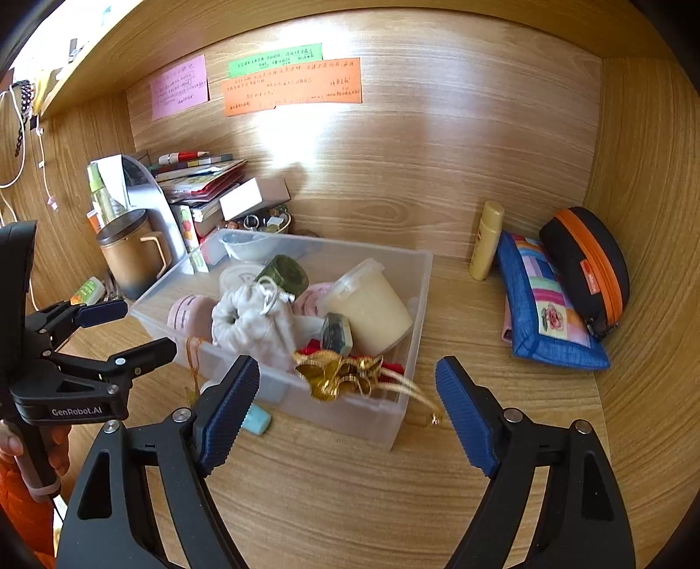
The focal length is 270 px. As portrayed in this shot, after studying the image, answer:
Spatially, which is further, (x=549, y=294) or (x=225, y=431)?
(x=549, y=294)

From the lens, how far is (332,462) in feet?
0.57

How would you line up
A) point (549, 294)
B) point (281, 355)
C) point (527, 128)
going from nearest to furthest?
1. point (281, 355)
2. point (549, 294)
3. point (527, 128)

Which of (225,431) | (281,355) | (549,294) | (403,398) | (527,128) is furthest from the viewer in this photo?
(527,128)

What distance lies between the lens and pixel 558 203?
26.6 cm

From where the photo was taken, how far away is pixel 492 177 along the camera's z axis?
0.28m

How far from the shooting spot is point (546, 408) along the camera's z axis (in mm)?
183

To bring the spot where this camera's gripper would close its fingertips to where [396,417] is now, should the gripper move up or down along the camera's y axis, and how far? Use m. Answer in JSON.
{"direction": "down", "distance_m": 0.031}

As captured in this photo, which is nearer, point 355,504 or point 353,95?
point 355,504

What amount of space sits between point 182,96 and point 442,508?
1.982 feet

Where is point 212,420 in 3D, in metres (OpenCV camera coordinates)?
(-0.041, 0.040, 0.068)

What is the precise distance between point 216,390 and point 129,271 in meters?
0.33

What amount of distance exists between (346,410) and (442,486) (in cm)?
10.1

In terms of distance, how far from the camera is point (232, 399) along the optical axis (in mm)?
82

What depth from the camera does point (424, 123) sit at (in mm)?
272

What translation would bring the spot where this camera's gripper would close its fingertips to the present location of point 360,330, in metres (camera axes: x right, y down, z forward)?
(0.010, -0.006, 0.079)

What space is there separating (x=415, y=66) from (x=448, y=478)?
0.41 metres

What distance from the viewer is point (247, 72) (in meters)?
0.26

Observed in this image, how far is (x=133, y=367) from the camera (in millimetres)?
119

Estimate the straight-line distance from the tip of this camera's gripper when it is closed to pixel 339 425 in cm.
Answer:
7.8

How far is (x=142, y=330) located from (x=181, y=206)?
0.17m

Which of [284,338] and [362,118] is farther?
[362,118]

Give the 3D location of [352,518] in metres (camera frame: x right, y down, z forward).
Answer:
(0.005, 0.156, 0.137)

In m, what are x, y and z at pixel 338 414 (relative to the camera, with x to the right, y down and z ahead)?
(-0.004, 0.079, 0.161)

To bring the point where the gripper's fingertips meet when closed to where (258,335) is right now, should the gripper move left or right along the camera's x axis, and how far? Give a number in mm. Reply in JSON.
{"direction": "left", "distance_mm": 55}

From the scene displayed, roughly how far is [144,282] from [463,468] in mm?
435

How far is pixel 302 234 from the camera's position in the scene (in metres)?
0.40
